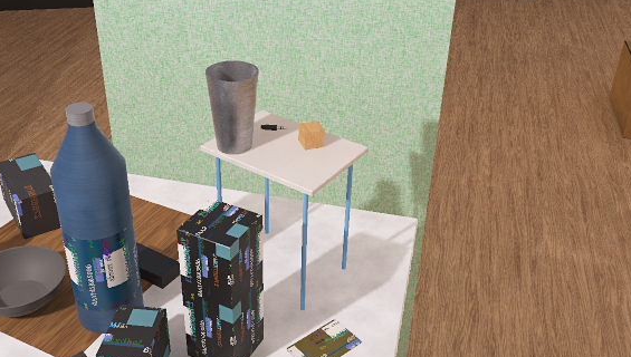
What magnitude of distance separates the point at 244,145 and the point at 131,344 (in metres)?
0.281

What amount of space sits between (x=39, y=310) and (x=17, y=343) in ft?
0.197

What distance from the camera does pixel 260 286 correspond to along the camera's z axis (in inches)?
33.66

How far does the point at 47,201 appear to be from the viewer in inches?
41.67

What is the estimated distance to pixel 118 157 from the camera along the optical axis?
816 mm

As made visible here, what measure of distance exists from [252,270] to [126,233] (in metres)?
0.169

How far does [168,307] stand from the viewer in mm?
954

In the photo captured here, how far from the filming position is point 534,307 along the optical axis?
206.4 cm

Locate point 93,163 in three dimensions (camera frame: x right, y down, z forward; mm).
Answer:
(-256, -17, 785)

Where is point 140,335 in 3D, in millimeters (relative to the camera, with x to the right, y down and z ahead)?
(-205, 184, 808)

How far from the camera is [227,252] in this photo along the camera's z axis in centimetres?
75.4

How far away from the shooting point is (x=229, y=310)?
80.1 centimetres

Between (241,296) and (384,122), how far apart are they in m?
0.701

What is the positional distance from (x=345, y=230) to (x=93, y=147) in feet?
1.254

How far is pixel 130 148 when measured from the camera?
5.270 ft

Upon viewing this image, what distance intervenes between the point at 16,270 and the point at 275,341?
39.3 centimetres

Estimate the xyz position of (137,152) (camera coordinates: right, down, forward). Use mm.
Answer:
(-418, -62, 1606)

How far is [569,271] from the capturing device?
220.7cm
